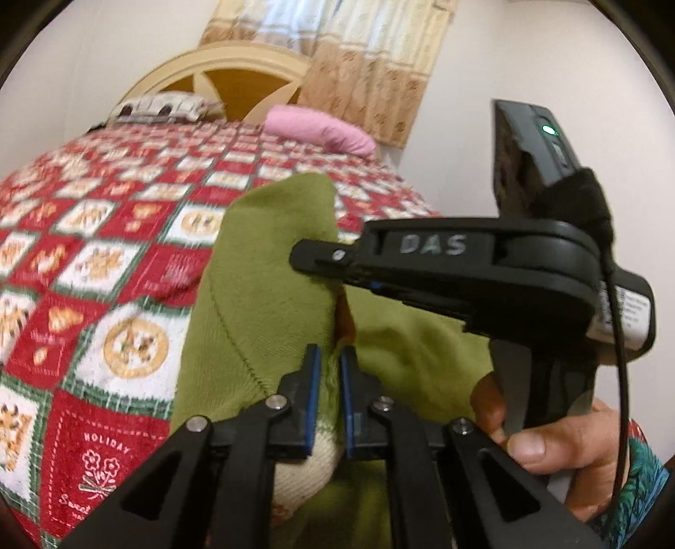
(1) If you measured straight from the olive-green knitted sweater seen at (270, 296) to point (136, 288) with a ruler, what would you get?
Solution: That's roughly 14.2 cm.
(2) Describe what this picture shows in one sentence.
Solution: A black gripper is at a piece of green fabric beside a bed with a patterned red and white cover, while a hand holds the device's handle on the right.
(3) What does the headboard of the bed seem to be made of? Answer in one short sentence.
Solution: It seems to be made of wood.
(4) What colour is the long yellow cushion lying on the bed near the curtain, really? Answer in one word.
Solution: Pink
